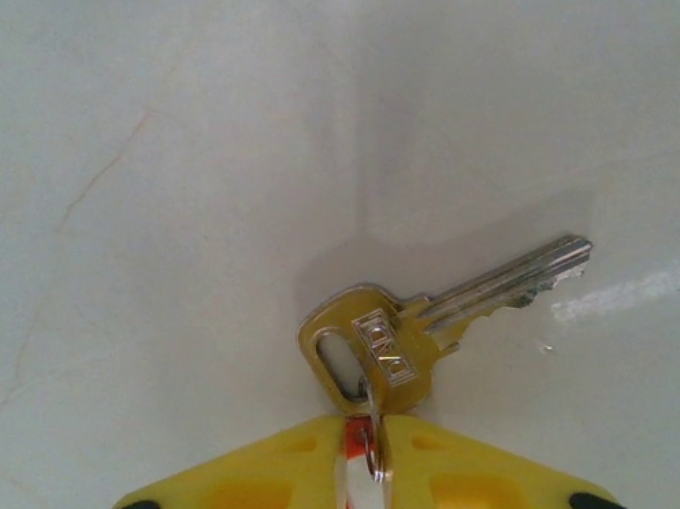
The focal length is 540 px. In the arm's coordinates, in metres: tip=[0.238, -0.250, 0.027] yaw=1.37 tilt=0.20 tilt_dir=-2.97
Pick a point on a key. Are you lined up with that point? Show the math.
Key: pixel (443, 318)
Going straight down, the gripper lands at: (366, 416)
Error right in the image ≈ 0.014 m
Error up in the image ≈ 0.021 m
Image right, in the arm's axes = (cos(yaw), sin(yaw)) = (cos(1.37), sin(1.37)) = (0.199, 0.980)
Image up, in the arm's axes = (-sin(yaw), cos(yaw)) = (-0.980, 0.199)
Move = error right × image right + error up × image up = 0.014 × (0.199, 0.980) + 0.021 × (-0.980, 0.199) = (-0.018, 0.018) m
New position = tip + move = (0.238, -0.250) + (-0.018, 0.018) = (0.220, -0.232) m
Length of the move = √((-0.018)² + 0.018²) = 0.025 m
Lined up (within 0.02 m)? 0.025 ≥ 0.02, so no
